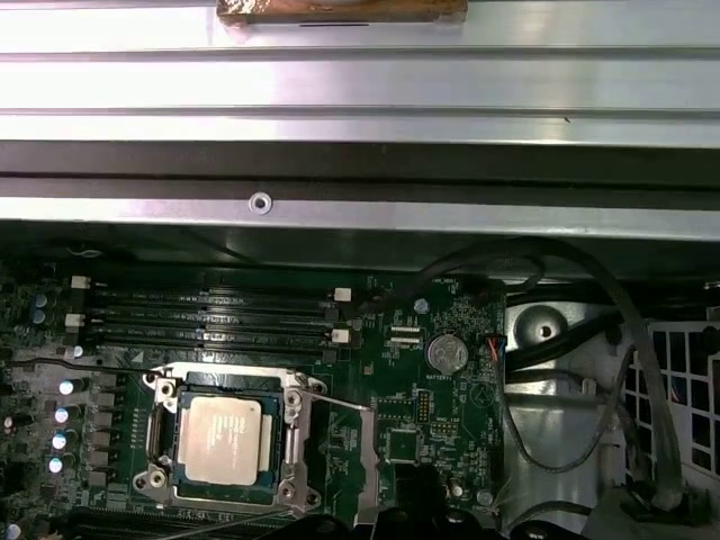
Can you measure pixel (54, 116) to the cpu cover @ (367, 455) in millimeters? Looks like 262 mm.
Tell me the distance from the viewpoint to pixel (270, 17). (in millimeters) Approximately 250 mm.
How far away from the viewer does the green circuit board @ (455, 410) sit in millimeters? The depth is 227 mm.
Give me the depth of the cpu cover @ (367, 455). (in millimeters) About 229 mm.
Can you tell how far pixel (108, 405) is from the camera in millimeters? Close to 234 mm.
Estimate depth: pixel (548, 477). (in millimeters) Estimated at 223 mm.
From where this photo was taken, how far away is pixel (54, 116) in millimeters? Somewhere near 258 mm.
